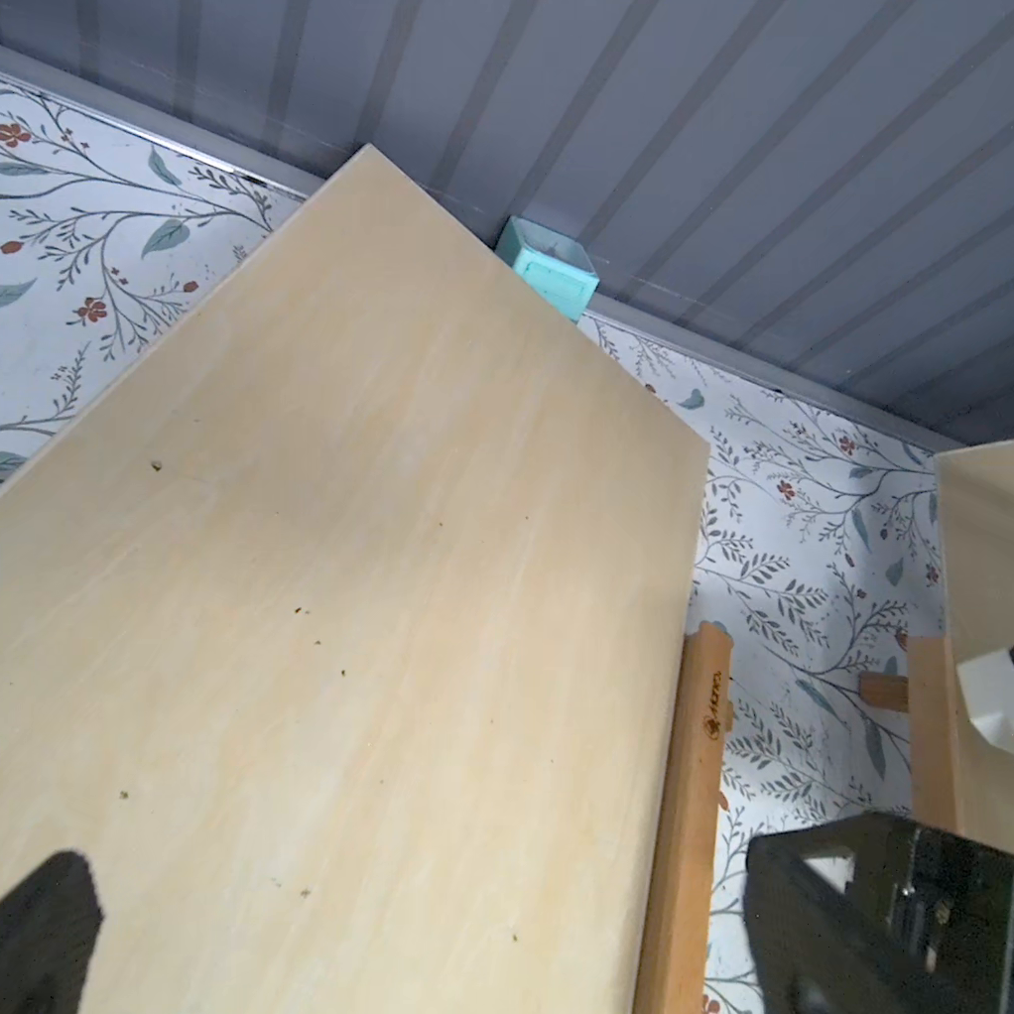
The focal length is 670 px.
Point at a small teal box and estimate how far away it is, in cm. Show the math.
Location: (551, 262)
Endpoints: (506, 224), (591, 296)
Apparent size = √((591 − 506)² + (296 − 224)²) = 111 px
True size ≈ 7.2 cm
Distance from the camera = focal length × true size ÷ apparent size = 670 × 7.2 ÷ 111 = 43.5 cm
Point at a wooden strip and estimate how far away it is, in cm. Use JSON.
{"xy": [670, 985], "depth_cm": 25.2}
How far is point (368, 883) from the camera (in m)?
0.222
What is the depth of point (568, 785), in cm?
27.7
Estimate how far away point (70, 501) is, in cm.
22.8
